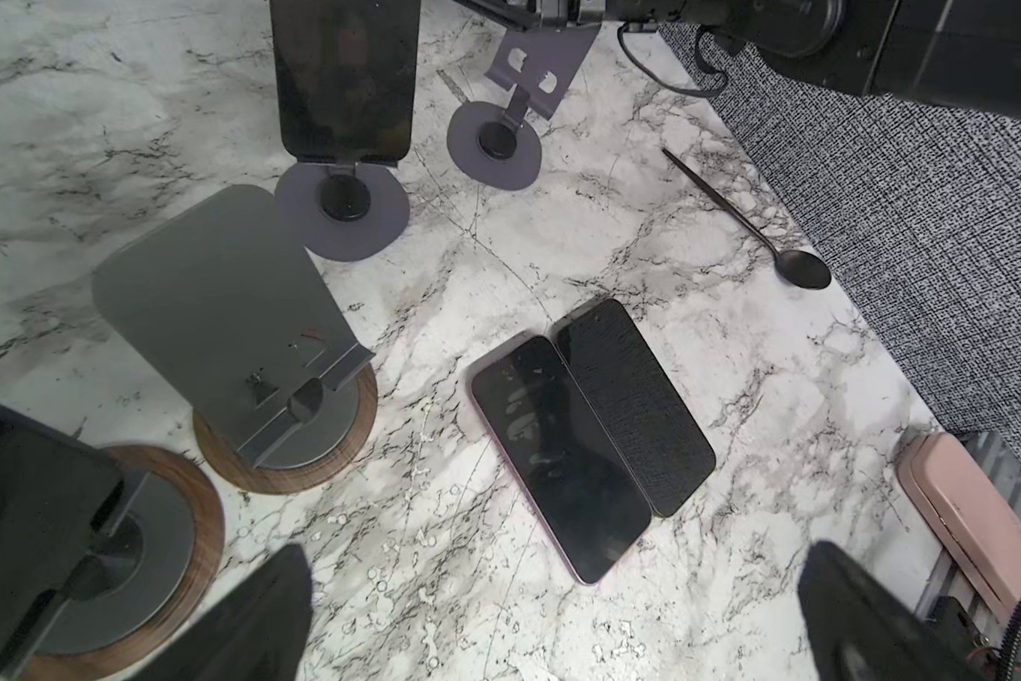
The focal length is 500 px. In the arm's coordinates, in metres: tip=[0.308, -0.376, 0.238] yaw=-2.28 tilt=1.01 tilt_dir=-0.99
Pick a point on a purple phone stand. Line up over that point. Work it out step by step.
Purple phone stand: at (342, 205)
Going straight down, the gripper lands at: (385, 573)
Offset right in the image ≈ -0.060 m
Offset up in the image ≈ 0.210 m
Image right, in the arm's axes = (cos(yaw), sin(yaw)) = (cos(-2.28), sin(-2.28)) = (-0.651, -0.759)
Image up, in the arm's axes = (-sin(yaw), cos(yaw)) = (0.759, -0.651)
Move = offset right × image right + offset up × image up = -0.060 × (-0.651, -0.759) + 0.210 × (0.759, -0.651) = (0.198, -0.091) m
Goal = tip + move = (0.308, -0.376) + (0.198, -0.091) = (0.506, -0.467) m
Length of the move = √(0.198² + (-0.091)²) = 0.218 m
Lined up to begin with (within 0.02 m)? 0.218 ≥ 0.02, so no
